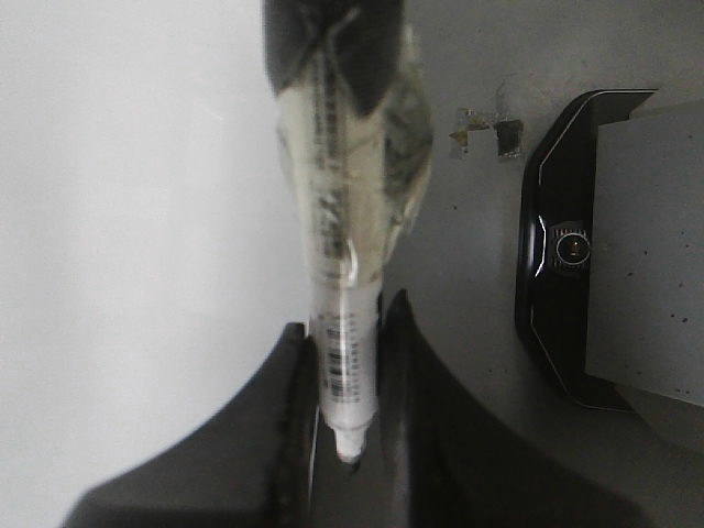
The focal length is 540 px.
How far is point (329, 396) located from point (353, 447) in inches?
0.80

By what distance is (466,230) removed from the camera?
1023mm

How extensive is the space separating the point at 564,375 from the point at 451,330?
0.22 metres

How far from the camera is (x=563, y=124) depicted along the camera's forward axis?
3.010 feet

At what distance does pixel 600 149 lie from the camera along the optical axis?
81.2cm

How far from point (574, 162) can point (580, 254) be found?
0.506 feet

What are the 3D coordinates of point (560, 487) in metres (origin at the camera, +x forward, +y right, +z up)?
(0.065, 0.025, -0.030)

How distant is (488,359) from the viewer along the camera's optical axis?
39.92 inches

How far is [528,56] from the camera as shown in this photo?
3.294ft

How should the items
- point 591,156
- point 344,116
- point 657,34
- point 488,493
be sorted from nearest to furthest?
point 488,493
point 344,116
point 591,156
point 657,34

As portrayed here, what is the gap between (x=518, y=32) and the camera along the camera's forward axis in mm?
1008

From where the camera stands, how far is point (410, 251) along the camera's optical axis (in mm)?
1048

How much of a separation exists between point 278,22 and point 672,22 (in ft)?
3.63

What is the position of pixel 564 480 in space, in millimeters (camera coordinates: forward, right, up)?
(67, 26, -30)

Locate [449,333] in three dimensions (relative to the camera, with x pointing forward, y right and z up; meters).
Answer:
(1.031, 0.184, -0.180)

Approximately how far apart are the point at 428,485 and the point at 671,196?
665 mm

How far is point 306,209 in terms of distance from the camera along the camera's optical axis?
9.7 cm

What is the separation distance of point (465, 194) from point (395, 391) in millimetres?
952

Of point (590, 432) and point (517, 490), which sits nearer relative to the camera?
point (517, 490)

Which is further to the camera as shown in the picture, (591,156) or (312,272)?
(591,156)

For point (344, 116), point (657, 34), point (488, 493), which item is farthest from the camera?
point (657, 34)

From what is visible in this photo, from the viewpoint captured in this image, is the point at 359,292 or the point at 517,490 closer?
the point at 517,490

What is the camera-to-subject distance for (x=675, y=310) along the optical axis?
60.6 cm
